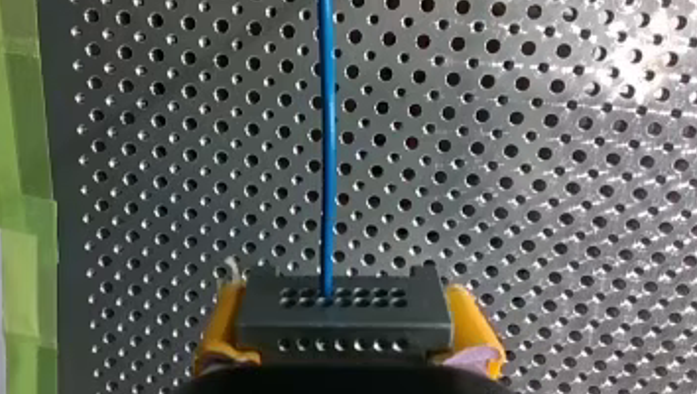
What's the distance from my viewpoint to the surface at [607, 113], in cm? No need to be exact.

36 centimeters

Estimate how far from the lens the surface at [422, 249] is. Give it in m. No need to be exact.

0.39 meters

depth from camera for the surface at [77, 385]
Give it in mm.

434 millimeters

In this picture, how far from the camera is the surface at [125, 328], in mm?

420 millimeters

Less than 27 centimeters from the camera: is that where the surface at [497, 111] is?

no

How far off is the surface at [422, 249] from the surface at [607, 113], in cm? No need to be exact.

14 centimeters

